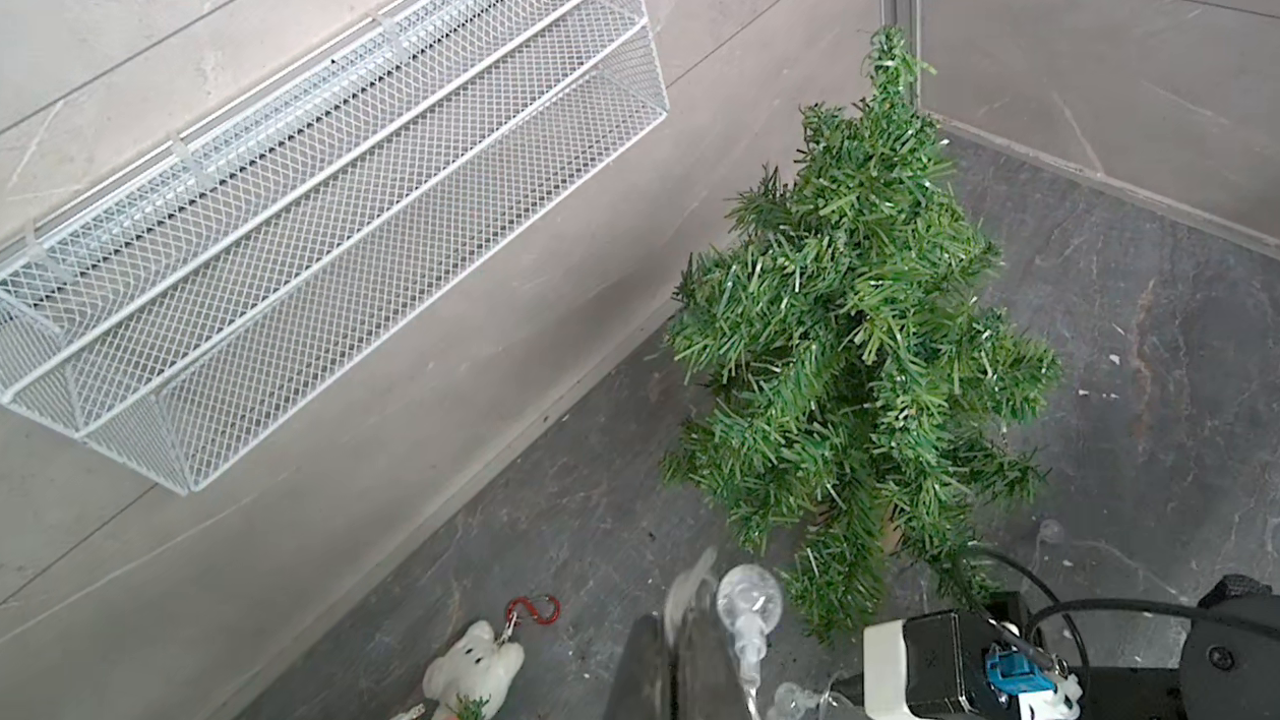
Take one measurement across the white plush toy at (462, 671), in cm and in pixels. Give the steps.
Real span: about 6.5 cm
Edge pixels: (440, 656), (503, 700)
Apparent span = sqrt((503 - 440)^2 + (700 - 656)^2) = 77 px
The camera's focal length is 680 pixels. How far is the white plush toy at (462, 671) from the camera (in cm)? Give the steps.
Depth = focal length * real span / apparent span = 680 * 6.5 / 77 = 57.4 cm
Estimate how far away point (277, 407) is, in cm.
47.2
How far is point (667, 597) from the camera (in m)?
0.608
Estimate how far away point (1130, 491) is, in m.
0.564
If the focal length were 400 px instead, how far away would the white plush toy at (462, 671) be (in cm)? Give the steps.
Depth = focal length * real span / apparent span = 400 * 6.5 / 77 = 33.8 cm
